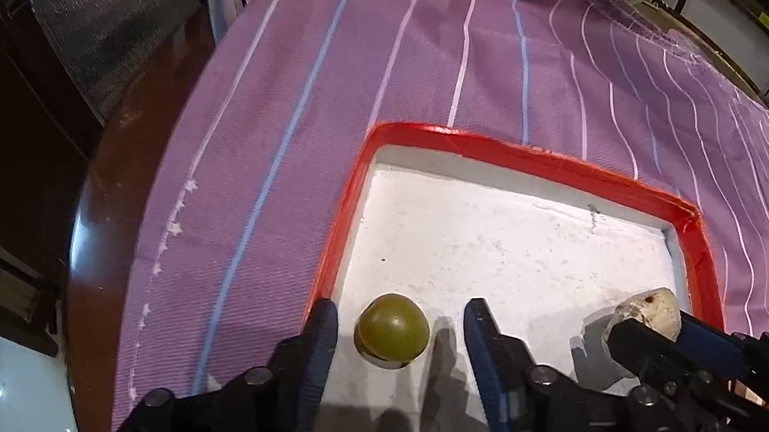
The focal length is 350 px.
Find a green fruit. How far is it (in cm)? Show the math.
Position in the image: (391, 330)
Opposite edges: (376, 358), (411, 300)
Size in pixels = sqrt((411 - 376)^2 + (358 - 300)^2) = 68 px
Actual size ≈ 2.6 cm
Distance = focal length * actual size / size in pixels = 350 * 2.6 / 68 = 13.4 cm
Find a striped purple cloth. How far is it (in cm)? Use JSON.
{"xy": [477, 29], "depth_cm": 22.2}
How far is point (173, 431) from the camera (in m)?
0.057
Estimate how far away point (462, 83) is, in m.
0.192
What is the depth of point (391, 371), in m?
0.134
